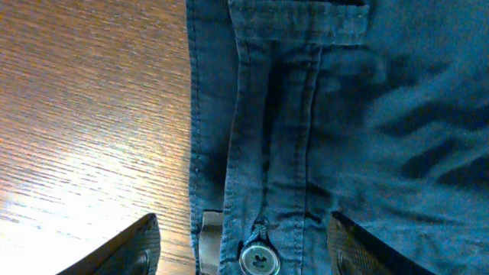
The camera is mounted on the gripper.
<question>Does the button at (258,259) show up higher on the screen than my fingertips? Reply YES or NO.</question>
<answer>NO.</answer>
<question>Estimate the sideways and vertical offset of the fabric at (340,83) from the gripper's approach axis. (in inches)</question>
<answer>Shift 1.5 inches to the right and 1.9 inches up.</answer>
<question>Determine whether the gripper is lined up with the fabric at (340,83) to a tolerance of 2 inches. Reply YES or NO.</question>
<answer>NO</answer>
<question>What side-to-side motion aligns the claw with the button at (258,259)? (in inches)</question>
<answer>0.3 inches to the right, more or less.</answer>
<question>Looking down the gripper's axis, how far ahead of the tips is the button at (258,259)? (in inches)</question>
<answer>It's 0.3 inches.</answer>
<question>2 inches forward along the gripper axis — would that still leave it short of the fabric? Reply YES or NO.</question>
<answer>NO</answer>
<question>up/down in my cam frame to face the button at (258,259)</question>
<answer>Nudge it down.</answer>
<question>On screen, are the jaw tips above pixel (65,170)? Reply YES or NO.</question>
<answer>NO.</answer>
